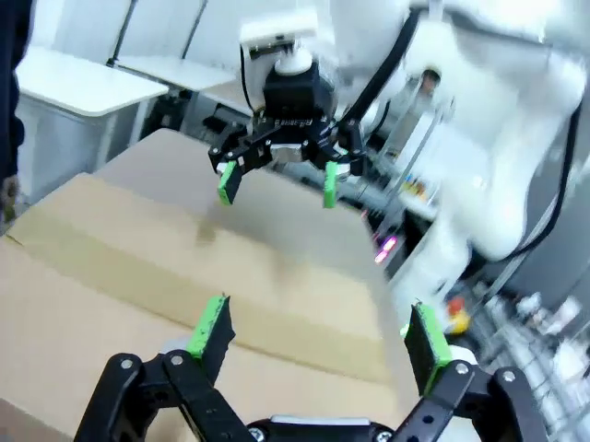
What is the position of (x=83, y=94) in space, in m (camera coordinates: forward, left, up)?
(0.783, 0.614, 0.383)

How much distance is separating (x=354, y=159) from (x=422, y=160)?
1649 mm

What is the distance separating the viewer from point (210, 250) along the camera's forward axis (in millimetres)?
314

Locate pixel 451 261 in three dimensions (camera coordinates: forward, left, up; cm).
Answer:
(67.5, -34.2, -7.7)

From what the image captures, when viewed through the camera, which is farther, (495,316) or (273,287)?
(495,316)

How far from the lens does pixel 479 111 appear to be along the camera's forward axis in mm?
2831

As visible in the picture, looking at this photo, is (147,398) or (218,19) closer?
(147,398)

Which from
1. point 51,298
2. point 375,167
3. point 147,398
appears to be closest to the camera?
point 147,398

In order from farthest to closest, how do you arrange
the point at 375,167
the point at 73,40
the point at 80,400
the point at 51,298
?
the point at 375,167 → the point at 73,40 → the point at 51,298 → the point at 80,400

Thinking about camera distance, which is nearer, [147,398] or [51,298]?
[147,398]

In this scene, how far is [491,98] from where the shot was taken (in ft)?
9.02

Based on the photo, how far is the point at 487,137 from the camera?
9.722 ft

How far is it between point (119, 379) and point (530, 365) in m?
1.01

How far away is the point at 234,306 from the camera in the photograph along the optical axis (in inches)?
10.52

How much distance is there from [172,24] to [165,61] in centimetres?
68.2

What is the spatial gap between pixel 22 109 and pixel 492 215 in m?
1.78

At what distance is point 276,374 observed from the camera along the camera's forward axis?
0.750 feet

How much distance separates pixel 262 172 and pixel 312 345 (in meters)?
0.63

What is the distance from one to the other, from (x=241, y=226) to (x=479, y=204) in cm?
47.9

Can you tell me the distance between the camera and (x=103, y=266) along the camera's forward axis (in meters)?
0.23

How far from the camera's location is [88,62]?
109.3 cm

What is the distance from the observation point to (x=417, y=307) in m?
0.14

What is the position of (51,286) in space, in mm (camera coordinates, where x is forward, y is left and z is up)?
(188, 171, -43)
